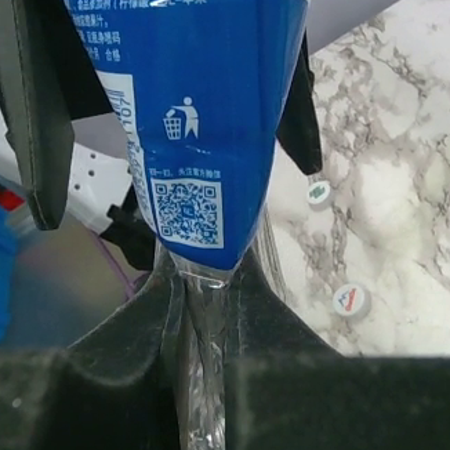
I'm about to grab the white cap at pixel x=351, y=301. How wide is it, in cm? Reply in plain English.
In reality, the white cap at pixel x=351, y=301 is 3.3 centimeters wide.
